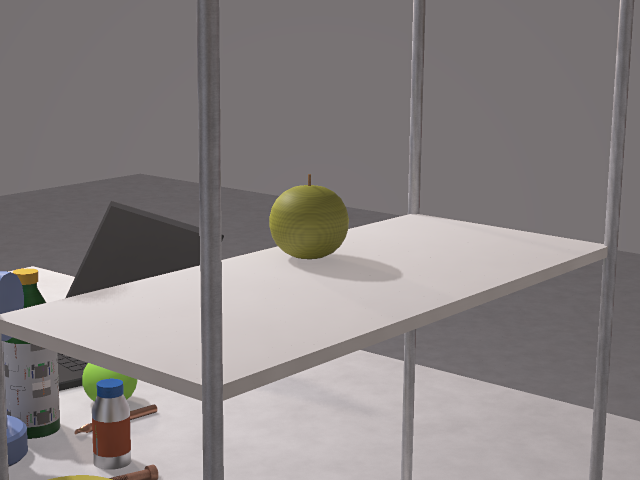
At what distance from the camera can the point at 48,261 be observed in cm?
522.3

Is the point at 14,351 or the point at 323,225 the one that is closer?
the point at 323,225

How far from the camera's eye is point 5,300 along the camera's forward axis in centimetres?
128.9

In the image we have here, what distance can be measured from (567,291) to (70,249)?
232.4 cm

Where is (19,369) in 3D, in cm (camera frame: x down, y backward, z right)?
(15.6, -138.0, -36.1)

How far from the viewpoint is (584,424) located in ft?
4.796

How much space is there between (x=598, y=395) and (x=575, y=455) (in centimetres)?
31.3

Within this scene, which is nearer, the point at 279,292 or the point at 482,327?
the point at 279,292

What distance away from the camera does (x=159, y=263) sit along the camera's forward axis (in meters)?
1.761

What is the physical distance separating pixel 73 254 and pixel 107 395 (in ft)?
13.656

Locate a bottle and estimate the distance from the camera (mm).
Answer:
(111, 426), 1302 mm

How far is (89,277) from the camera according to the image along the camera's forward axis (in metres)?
1.884

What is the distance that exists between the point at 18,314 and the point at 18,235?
5.103 metres

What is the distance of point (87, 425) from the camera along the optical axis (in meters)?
1.418

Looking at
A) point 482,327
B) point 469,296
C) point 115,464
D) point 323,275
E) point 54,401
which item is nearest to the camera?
point 469,296

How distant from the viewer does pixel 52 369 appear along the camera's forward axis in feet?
4.597

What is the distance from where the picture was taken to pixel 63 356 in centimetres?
166.9

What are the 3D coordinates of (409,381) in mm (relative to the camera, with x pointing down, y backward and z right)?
(151, -1222, 95)
